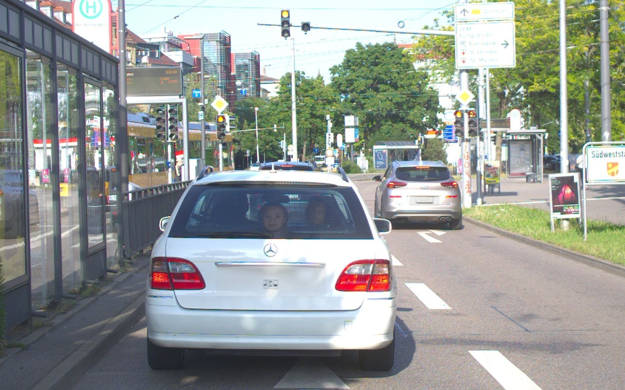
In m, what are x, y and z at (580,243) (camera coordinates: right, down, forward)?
(4.62, 0.83, 21.95)

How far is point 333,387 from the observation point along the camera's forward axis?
28.7 feet

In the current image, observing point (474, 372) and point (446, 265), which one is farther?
point (446, 265)

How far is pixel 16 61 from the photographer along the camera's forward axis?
384 inches

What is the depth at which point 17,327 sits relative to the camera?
9.30 metres

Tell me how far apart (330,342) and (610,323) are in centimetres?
515

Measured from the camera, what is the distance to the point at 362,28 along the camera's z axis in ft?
125

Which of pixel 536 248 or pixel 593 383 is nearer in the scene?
pixel 593 383

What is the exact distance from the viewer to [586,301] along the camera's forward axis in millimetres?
14394

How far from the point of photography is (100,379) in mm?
9041

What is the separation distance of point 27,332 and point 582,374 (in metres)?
4.34

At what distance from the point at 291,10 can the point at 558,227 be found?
13578mm

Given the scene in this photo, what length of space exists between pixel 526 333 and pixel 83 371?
4615mm

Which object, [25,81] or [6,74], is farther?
[25,81]

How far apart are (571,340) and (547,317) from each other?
167 centimetres

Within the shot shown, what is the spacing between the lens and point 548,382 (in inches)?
358

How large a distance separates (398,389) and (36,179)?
3.42m

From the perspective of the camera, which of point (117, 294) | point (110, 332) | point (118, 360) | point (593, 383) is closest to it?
point (593, 383)

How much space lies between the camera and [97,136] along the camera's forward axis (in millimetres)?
13300

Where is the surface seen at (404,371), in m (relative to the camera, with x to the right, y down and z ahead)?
(0.67, 1.29, 9.36)

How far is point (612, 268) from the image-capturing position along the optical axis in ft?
61.9

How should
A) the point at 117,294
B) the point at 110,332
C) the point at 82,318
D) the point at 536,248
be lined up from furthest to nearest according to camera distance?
the point at 536,248 > the point at 117,294 > the point at 82,318 > the point at 110,332

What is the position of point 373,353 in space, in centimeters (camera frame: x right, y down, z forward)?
(40, 102, 819)
